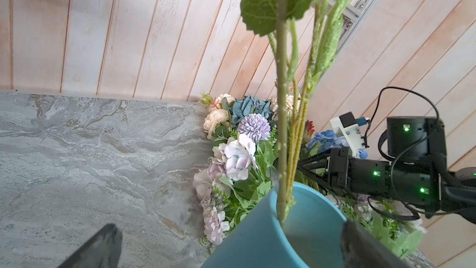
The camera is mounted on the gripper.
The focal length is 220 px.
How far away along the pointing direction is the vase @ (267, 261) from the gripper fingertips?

1.7 cm

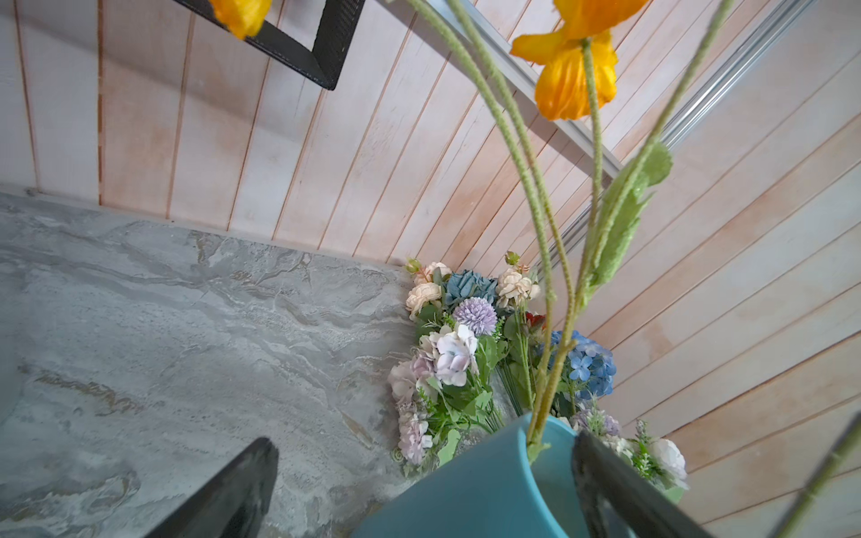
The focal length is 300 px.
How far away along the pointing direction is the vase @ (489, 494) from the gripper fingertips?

2.6 cm

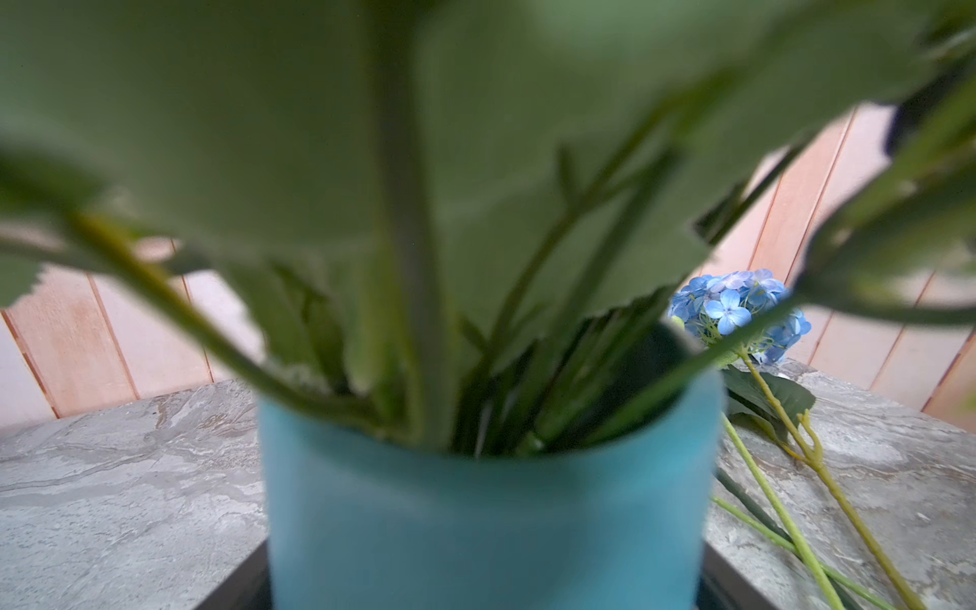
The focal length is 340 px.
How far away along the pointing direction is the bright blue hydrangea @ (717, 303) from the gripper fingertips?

31.7 cm

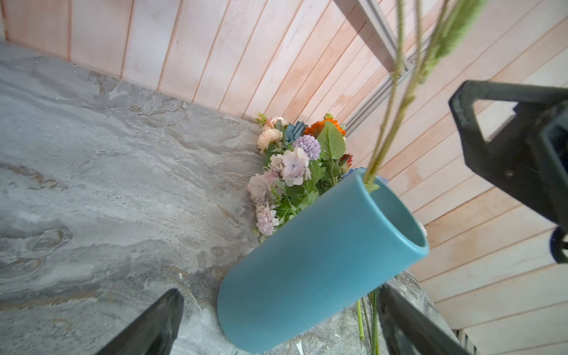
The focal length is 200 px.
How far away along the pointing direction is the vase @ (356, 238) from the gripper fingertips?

3.9 cm

